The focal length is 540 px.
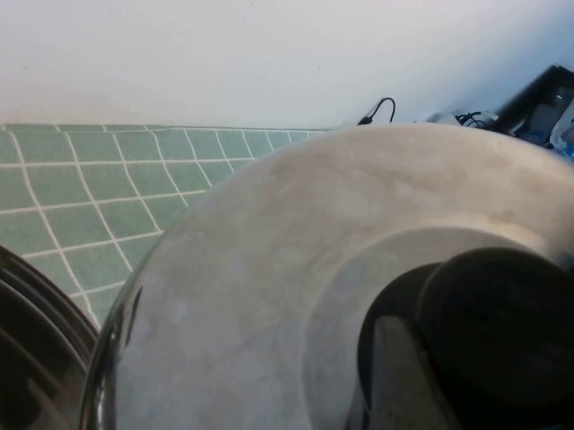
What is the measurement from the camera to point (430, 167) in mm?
171

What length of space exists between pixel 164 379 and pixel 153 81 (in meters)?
0.407

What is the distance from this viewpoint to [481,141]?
0.175m

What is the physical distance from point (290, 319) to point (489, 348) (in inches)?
2.47

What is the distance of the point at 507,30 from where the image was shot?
32.44 inches

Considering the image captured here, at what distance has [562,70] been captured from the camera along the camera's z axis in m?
1.194

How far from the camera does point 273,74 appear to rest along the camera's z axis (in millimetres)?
588

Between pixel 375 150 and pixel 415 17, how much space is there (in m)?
0.543

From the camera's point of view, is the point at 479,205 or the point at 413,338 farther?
the point at 479,205

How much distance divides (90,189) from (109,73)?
11.1 centimetres

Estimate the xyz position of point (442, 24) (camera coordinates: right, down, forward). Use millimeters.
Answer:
(205, -256, 703)

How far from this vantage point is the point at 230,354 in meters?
0.143

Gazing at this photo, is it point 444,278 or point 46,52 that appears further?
point 46,52

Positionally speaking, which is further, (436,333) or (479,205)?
(479,205)

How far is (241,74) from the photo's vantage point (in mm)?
558

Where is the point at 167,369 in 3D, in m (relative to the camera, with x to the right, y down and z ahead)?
(-0.030, 0.038, 0.140)

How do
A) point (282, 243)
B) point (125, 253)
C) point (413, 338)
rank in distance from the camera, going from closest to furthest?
point (413, 338) → point (282, 243) → point (125, 253)

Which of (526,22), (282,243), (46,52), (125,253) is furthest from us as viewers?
(526,22)

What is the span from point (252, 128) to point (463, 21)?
1.076 feet

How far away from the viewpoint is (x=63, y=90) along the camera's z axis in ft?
1.481

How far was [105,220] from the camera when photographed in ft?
1.627

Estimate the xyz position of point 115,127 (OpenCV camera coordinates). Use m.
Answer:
(-0.167, -0.095, 0.541)

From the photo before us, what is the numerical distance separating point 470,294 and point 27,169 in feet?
1.506
